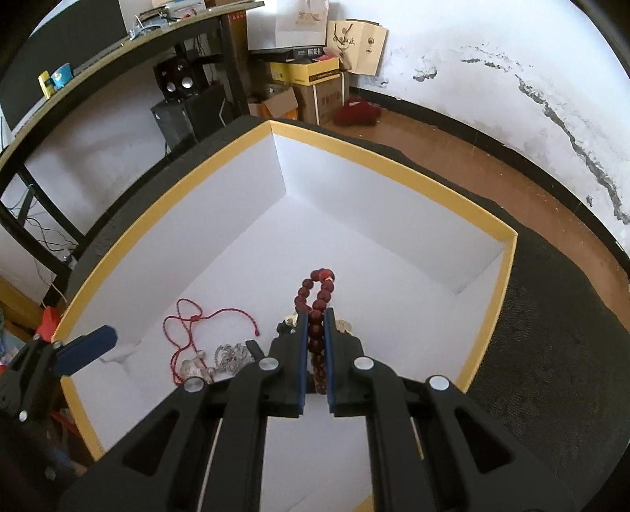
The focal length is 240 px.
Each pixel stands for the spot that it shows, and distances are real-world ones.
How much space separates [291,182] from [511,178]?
131.7 cm

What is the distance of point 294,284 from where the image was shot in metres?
0.234

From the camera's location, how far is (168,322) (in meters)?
0.219

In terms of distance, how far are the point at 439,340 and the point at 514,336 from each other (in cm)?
10.4

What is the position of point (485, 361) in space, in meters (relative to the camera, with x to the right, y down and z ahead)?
(0.165, 0.100, 0.177)

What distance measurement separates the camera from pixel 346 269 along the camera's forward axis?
23.8 centimetres

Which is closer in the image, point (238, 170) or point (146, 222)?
point (146, 222)

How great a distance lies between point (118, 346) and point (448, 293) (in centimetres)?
35.0

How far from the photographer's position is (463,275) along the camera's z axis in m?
0.187

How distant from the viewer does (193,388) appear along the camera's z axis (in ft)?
0.205

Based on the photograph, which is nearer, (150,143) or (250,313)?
(250,313)

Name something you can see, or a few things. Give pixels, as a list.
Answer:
- bracelet (315, 311)
- dark carpeted bench (551, 335)

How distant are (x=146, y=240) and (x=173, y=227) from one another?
2.8cm

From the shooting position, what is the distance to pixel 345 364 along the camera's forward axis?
0.268 ft

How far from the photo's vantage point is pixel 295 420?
170mm

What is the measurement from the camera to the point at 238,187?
0.229m

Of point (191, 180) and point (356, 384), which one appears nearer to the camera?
point (356, 384)

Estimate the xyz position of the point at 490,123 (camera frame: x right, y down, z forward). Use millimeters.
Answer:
(949, -740, 902)
